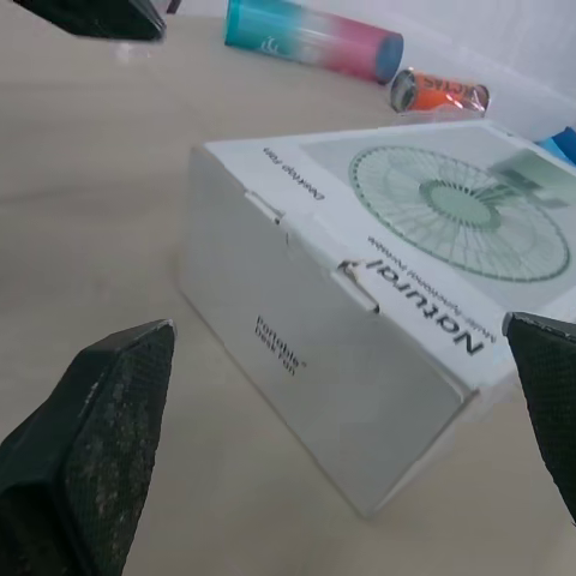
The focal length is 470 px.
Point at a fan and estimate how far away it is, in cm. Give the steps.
Pixel: (486, 227)
Opposite edges: (350, 167), (568, 261)
Size in the image = √((568 − 350)² + (261 − 167)²) = 237 px
Physical size ≈ 11.0 cm
Depth = focal length × physical size ÷ size in the image = 470 × 11.0 ÷ 237 = 21.8 cm
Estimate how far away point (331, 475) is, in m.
0.194
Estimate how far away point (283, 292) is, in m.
0.186
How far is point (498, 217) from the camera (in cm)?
22.8
